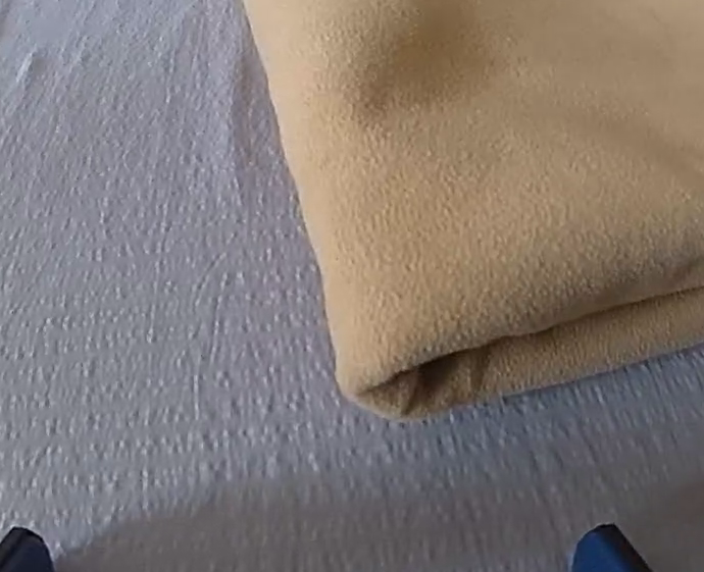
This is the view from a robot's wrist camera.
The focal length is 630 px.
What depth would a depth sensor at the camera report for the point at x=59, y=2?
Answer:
~271 mm
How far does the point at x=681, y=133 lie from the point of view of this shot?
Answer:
~133 mm
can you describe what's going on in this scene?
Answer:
a folded piece of soft tan fabric is lying on a pale grey-lavender cloth surface with a crinkly texture, which looks like a bed sheet. the tips of two dark gripper fingers poke in at the bottom corners, and they aren't holding anything. there's a shadow across the lower part of the cloth.
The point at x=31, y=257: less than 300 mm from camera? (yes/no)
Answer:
Yes
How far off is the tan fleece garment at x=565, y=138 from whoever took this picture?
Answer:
~124 mm
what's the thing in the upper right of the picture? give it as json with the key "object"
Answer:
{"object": "folded tan fleece fabric, maybe a blanket"}
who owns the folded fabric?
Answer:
can't tell from a photo
